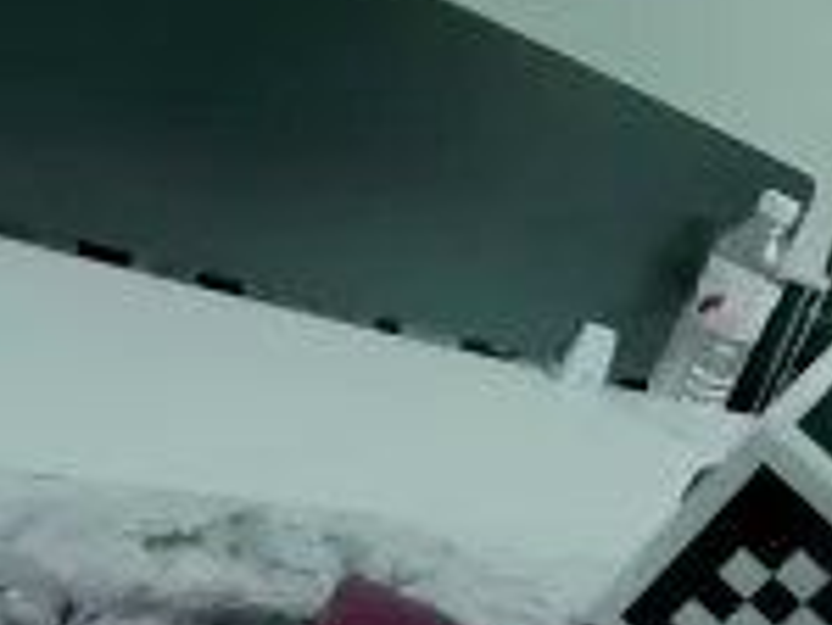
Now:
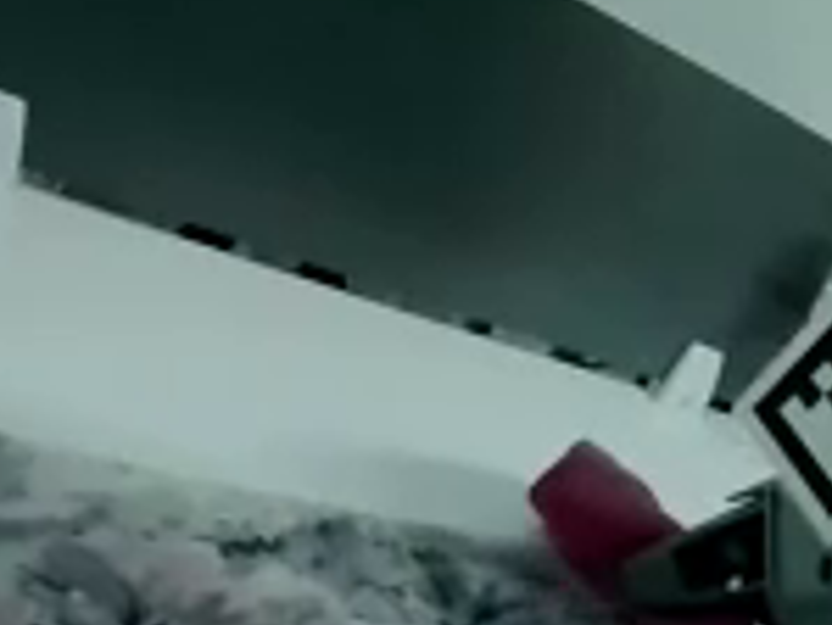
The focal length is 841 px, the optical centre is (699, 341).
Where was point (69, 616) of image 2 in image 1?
[9, 613]
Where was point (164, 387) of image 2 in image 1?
[80, 401]
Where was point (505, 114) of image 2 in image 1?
[388, 118]
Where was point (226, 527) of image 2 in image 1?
[146, 524]
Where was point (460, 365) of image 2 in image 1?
[368, 362]
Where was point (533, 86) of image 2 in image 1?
[413, 89]
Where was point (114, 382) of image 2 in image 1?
[33, 399]
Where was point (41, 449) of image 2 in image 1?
out of view
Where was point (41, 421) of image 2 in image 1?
out of view
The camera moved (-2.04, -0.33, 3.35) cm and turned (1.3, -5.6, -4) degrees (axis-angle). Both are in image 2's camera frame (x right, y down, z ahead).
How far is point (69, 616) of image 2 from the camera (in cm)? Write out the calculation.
In image 1: (9, 613)
Lens distortion: too large to triangulate
Depth by eye ≈ 22.3 cm
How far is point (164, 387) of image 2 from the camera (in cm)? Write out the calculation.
In image 1: (80, 401)
Lens distortion: too large to triangulate
Depth by eye ≈ 36.0 cm
